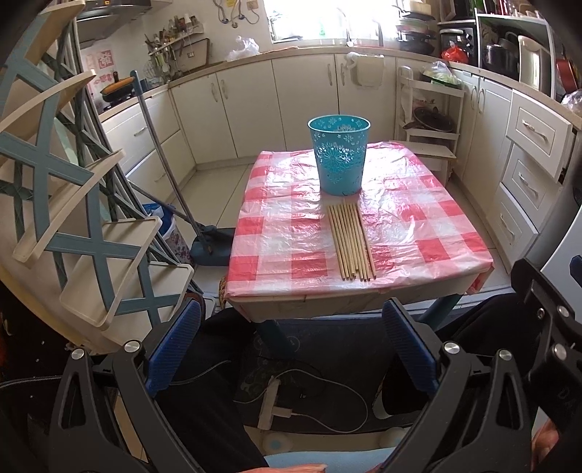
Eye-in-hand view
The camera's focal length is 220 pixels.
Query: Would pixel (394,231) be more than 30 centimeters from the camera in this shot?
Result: yes
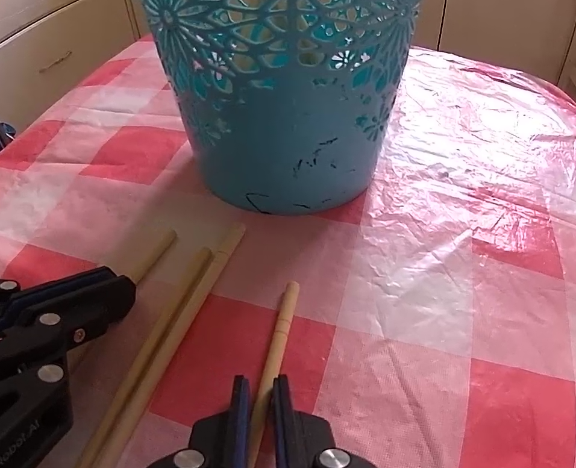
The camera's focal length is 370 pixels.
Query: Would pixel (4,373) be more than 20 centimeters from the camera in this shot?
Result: no
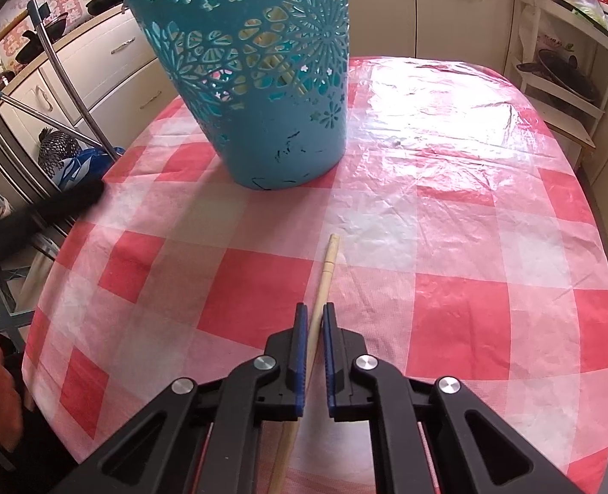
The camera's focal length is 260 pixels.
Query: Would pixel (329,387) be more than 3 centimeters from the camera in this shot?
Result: yes
